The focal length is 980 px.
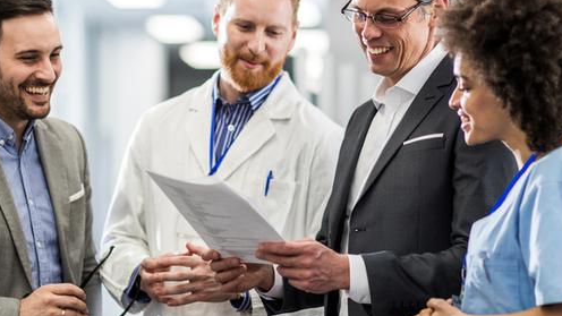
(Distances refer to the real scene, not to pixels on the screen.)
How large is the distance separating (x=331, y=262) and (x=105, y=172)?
4703 millimetres

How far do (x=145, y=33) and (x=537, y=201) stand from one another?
5.47 m

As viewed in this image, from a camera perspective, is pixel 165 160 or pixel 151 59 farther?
pixel 151 59

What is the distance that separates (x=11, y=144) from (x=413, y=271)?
119 cm

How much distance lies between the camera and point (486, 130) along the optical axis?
192 centimetres

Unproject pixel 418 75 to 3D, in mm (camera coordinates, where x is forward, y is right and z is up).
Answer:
(2412, 335, 202)

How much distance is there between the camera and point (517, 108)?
1828 millimetres

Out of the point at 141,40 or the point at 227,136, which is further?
the point at 141,40

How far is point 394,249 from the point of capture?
2.27 metres

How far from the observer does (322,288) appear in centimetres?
222

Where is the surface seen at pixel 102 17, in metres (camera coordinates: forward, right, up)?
(6.80, -1.25, 0.99)

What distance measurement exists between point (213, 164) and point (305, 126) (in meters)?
0.30

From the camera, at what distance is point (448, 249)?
217 cm

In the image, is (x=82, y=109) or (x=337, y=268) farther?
(x=82, y=109)

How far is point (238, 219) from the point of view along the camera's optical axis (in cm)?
217

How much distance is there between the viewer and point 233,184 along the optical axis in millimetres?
2880

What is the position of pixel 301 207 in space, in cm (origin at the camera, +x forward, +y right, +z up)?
(285, 6, -14)

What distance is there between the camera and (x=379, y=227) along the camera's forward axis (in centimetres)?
229

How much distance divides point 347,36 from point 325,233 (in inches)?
104

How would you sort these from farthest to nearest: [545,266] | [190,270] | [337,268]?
1. [190,270]
2. [337,268]
3. [545,266]

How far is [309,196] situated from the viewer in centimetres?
287

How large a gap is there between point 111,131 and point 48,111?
13.2 feet

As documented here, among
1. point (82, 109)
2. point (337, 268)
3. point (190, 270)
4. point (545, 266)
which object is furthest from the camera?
point (82, 109)
